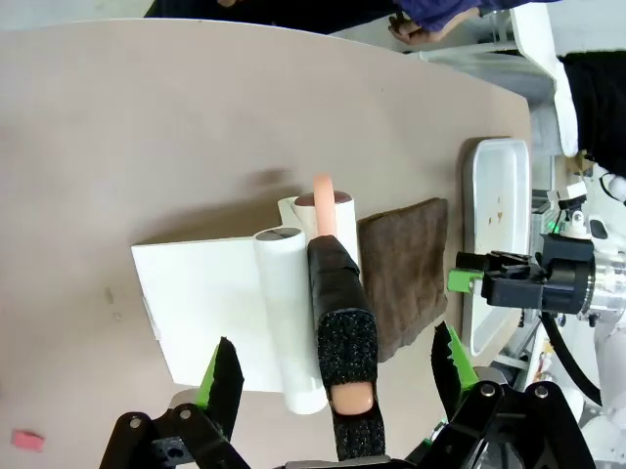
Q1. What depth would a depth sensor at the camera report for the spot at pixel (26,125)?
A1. 0.138 m

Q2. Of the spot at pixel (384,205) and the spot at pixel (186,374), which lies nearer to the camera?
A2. the spot at pixel (186,374)

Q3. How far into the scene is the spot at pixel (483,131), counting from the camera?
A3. 0.520 m

